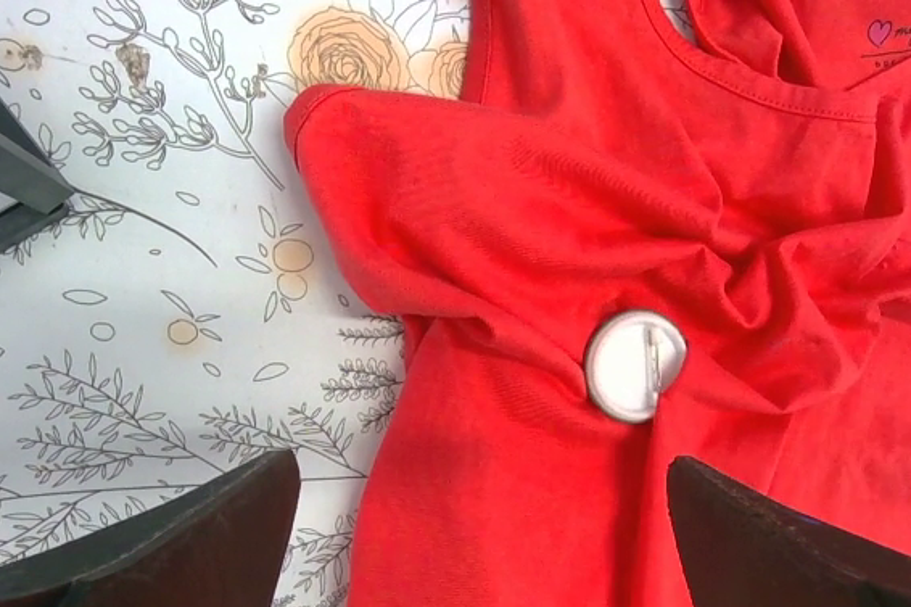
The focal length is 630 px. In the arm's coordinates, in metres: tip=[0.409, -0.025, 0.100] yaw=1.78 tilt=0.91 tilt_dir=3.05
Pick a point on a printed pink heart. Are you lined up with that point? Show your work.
Printed pink heart: at (879, 28)
Where the gripper would land, going straight down: (413, 442)
Error right in the image ≈ 0.212 m
Error up in the image ≈ 0.178 m
Image right, in the arm's axes = (cos(yaw), sin(yaw)) = (cos(1.78), sin(1.78)) = (-0.208, 0.978)
Image up, in the arm's axes = (-sin(yaw), cos(yaw)) = (-0.978, -0.208)
Move = error right * image right + error up * image up = 0.212 * (-0.208, 0.978) + 0.178 * (-0.978, -0.208) = (-0.218, 0.170) m
Target = tip + move = (0.409, -0.025) + (-0.218, 0.170) = (0.191, 0.145) m
Length of the move = sqrt((-0.218)^2 + 0.170^2) = 0.276 m
Lined up (within 0.02 m)? 0.276 >= 0.02, so no
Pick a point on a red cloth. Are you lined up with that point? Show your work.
Red cloth: at (818, 234)
Where the gripper would land, going straight down: (413, 442)
Error right in the image ≈ 0.154 m
Error up in the image ≈ 0.078 m
Image right, in the arm's axes = (cos(yaw), sin(yaw)) = (cos(1.78), sin(1.78)) = (-0.208, 0.978)
Image up, in the arm's axes = (-sin(yaw), cos(yaw)) = (-0.978, -0.208)
Move = error right * image right + error up * image up = 0.154 * (-0.208, 0.978) + 0.078 * (-0.978, -0.208) = (-0.108, 0.134) m
Target = tip + move = (0.409, -0.025) + (-0.108, 0.134) = (0.301, 0.109) m
Length of the move = sqrt((-0.108)^2 + 0.134^2) = 0.172 m
Lined up (within 0.02 m)? 0.172 >= 0.02, so no
